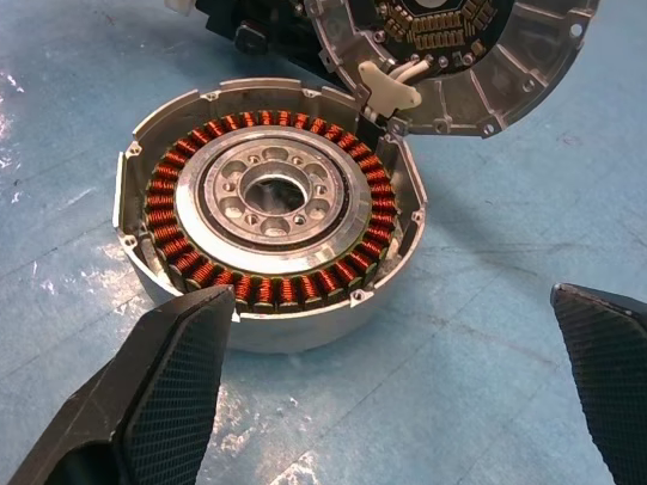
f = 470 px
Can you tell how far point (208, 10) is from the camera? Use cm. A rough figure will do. 20 cm
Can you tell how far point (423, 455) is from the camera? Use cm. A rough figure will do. 14 cm
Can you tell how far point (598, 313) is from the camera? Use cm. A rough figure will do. 8 cm
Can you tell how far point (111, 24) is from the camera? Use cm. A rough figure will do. 24 cm
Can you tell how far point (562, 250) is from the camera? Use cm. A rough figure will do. 18 cm
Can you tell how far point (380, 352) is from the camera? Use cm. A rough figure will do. 15 cm
